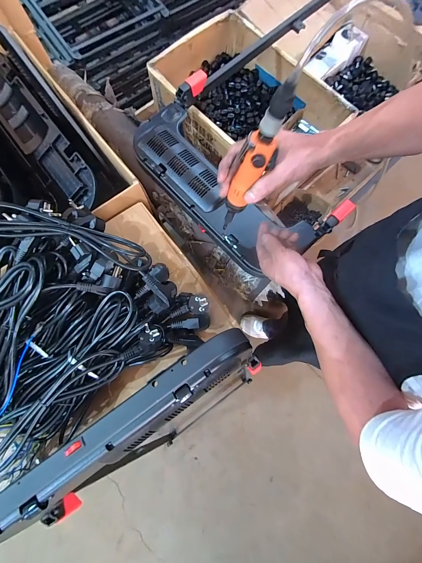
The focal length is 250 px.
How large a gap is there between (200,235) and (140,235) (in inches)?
5.78

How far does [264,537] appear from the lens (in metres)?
1.32

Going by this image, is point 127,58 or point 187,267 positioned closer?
point 187,267

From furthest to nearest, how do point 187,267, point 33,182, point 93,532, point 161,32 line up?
point 161,32 > point 93,532 > point 33,182 > point 187,267

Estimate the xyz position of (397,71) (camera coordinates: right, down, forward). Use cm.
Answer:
(63.2, -71.4, 85.9)

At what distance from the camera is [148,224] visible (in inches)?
21.22

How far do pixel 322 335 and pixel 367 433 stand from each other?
145 mm

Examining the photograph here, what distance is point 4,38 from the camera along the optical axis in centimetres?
46.3

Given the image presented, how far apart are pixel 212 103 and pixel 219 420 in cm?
141.2

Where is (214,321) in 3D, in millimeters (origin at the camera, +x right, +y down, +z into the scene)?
(6, 77, 496)

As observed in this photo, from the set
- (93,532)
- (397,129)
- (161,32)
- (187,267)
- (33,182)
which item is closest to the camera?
(397,129)

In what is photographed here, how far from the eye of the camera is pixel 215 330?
491mm

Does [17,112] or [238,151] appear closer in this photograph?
[238,151]

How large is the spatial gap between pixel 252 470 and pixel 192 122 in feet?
5.14

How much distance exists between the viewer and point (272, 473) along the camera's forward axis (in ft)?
4.31

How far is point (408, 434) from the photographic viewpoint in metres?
0.26

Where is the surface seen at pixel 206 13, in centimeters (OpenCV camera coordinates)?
(-2.3, -140.7, 132.9)

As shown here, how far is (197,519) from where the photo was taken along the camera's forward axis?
1319mm

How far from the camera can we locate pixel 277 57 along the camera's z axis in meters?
0.77

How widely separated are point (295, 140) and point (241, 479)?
1.54 meters

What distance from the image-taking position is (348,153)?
0.38 metres

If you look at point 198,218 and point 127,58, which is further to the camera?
point 127,58

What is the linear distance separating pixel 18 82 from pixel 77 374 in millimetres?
653
